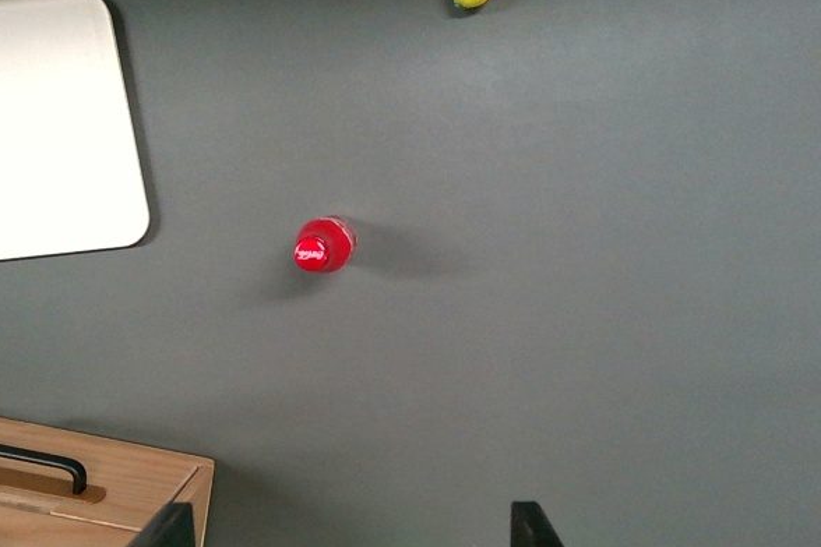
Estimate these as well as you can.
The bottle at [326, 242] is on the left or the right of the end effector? Left
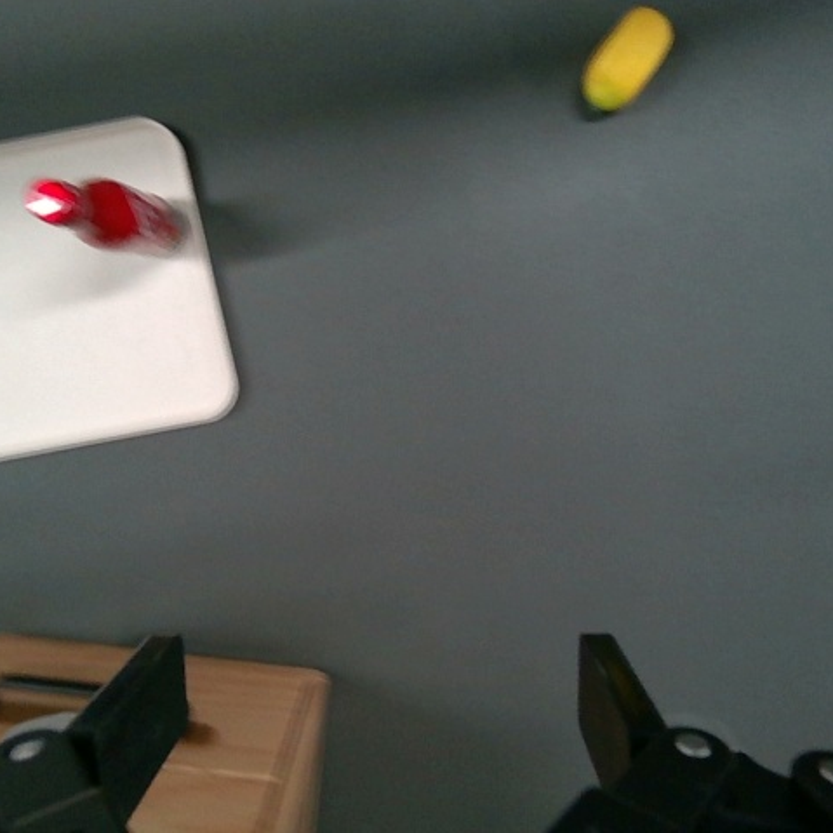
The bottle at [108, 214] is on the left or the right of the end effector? Left
